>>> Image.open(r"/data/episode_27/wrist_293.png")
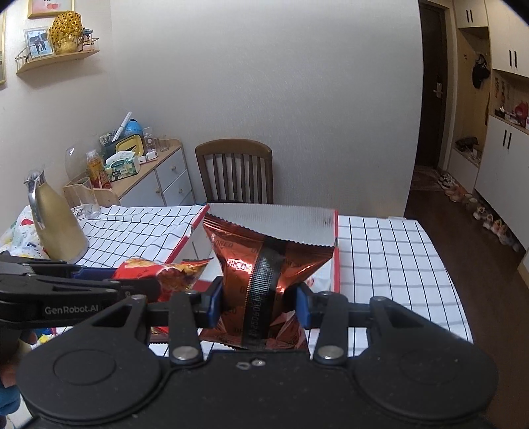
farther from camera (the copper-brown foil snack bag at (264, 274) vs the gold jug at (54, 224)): gold jug
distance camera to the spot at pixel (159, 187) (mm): 1060
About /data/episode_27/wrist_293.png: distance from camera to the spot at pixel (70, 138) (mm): 821
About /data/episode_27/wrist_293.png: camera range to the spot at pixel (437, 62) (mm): 1686
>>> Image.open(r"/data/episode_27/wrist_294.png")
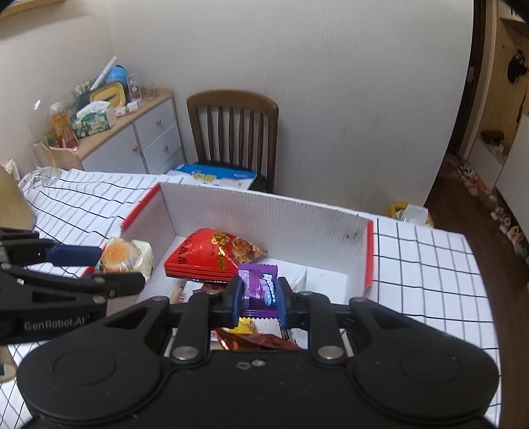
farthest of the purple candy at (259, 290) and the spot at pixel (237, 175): spot at pixel (237, 175)
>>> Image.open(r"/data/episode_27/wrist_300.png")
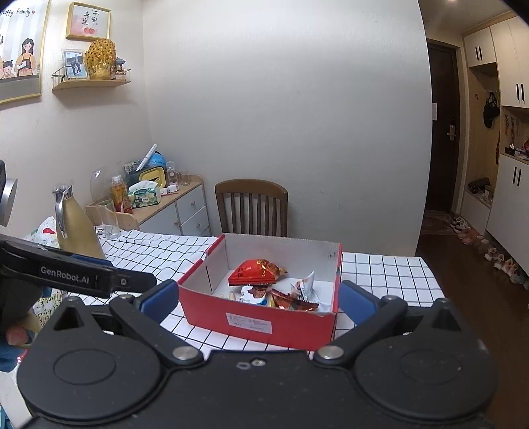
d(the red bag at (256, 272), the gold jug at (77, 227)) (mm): 516
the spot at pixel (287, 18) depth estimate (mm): 888
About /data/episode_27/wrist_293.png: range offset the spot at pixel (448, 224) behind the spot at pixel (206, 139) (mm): 392
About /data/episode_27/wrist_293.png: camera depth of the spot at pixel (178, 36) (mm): 897
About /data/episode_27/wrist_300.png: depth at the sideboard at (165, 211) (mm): 1046
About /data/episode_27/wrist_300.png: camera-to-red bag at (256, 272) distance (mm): 498
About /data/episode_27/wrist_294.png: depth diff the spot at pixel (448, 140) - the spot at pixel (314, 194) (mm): -405
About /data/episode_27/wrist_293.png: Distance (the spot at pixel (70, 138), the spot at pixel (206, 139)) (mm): 702
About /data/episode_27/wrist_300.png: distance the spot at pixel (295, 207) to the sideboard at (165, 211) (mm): 672
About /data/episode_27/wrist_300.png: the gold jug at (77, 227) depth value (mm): 555
